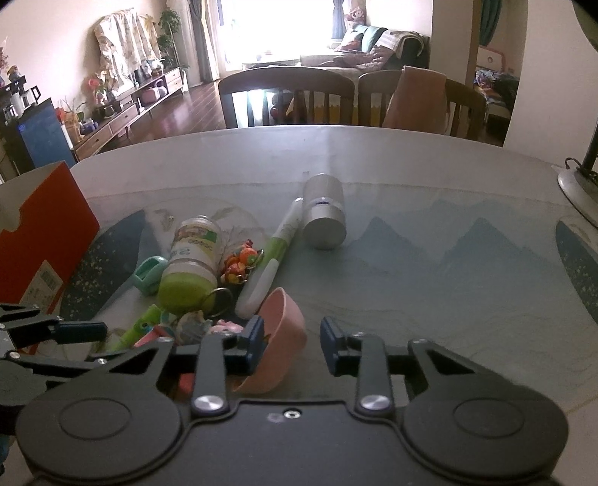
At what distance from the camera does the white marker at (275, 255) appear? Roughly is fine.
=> 236 millimeters
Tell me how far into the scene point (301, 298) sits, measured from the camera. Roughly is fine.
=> 226 millimeters
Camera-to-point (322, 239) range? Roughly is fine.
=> 250 millimeters
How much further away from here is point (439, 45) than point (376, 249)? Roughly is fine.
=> 1098 millimeters
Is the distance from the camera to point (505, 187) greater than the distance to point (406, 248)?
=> yep
